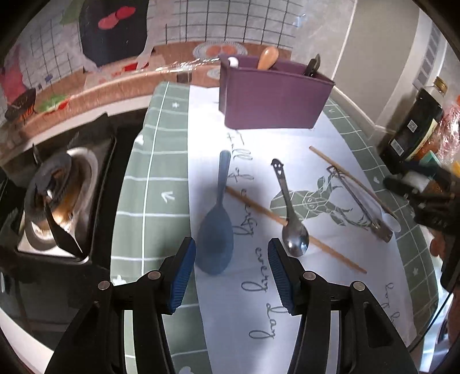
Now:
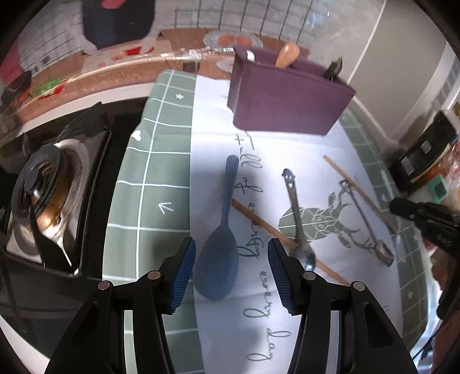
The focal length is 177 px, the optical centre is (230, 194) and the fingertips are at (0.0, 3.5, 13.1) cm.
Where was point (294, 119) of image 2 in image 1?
[280, 115]
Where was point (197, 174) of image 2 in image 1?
[194, 168]
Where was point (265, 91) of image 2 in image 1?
[249, 92]
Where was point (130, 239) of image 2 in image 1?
[137, 225]
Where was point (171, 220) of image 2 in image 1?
[173, 207]
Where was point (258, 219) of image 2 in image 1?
[251, 202]
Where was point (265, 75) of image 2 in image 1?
[249, 78]
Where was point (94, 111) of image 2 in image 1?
[100, 121]
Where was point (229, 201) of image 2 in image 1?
[223, 188]
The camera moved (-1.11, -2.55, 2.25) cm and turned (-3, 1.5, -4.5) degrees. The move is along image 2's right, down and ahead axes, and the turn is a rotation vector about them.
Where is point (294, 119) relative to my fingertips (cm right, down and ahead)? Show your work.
Same point in image 1: (280, 115)
Lens distortion: too large to triangulate
Depth by eye ≈ 23.2 cm
Right of the camera ≈ 9.4 cm
Down from the camera ≈ -11.1 cm
Offset = (right, down, depth) − fingertips = (9.4, -11.1, 23.2) − (0.0, 3.5, 13.1) = (9.4, -14.6, 10.1) cm
Between the fingers? no
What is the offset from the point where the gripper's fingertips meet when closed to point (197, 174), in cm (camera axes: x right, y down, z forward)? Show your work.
Same point in image 1: (194, 168)
Lens distortion: small
With the camera's turn undone = (194, 168) rotated by (3, -1.5, 4.5) degrees = (191, 155)
Disparity in y = 155 − 174 = -19 px
Pixels from centre = 155 − 194 = -39 px
Depth = (focal length × move down − pixels from centre × move ahead) ÷ disparity = (177 × (-2.55) − (-39) × 2.25) ÷ (-19) = (-451.35 − (-87.75)) ÷ (-19) = -363.6 ÷ (-19) = 19.1 cm
Right of the camera = (x − centre x) × depth ÷ focal length = (197 − 230) × 19.1 ÷ 177 = -3.6 cm
Down from the camera = (y − centre y) × depth ÷ focal length = (174 − 194) × 19.1 ÷ 177 = -2.2 cm
Offset = (right, down, depth) − fingertips = (-3.6, -2.2, 19.1) − (0.0, 3.5, 13.1) = (-3.6, -5.7, 6.0) cm
Between the fingers? no
